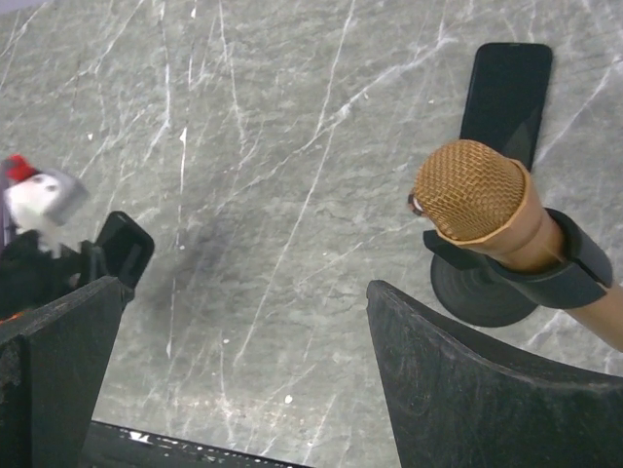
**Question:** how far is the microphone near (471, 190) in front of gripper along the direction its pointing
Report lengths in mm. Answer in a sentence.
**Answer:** The approach-axis offset between the TCP and the microphone near (471, 190) is 53 millimetres.

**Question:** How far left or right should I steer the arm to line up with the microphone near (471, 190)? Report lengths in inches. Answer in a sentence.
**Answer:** The side-to-side move that centers the gripper on the microphone near (471, 190) is 3.9 inches to the right.

